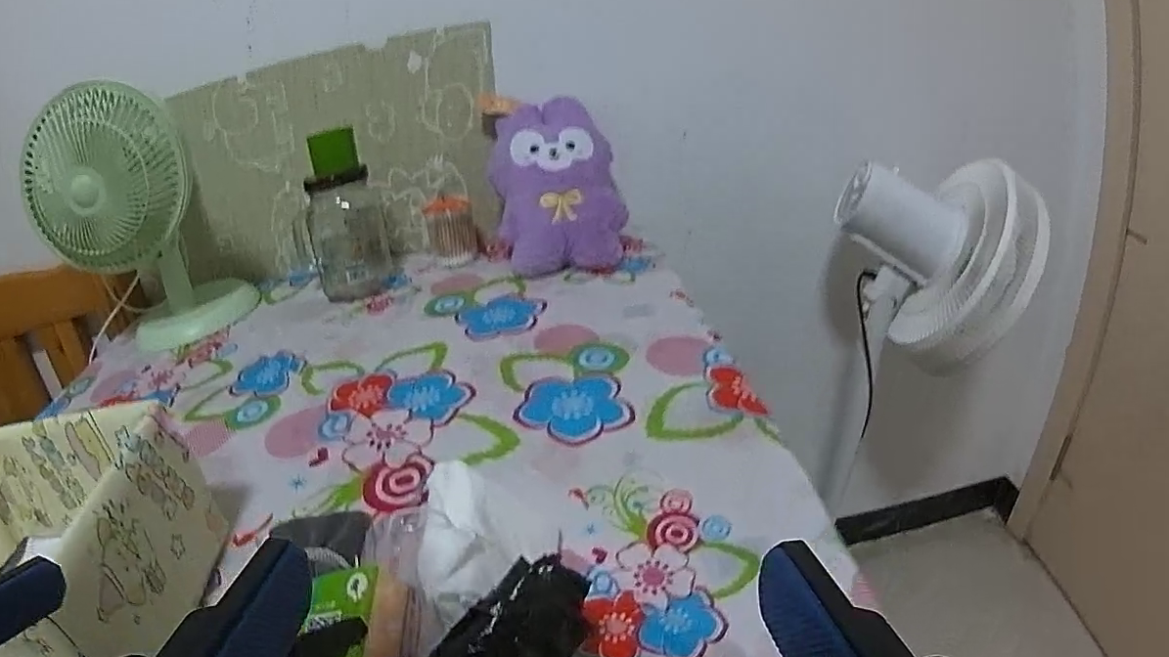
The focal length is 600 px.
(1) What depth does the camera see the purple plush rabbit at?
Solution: 61.3 cm
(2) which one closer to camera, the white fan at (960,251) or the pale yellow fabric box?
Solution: The pale yellow fabric box
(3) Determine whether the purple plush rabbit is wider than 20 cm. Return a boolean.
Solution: False
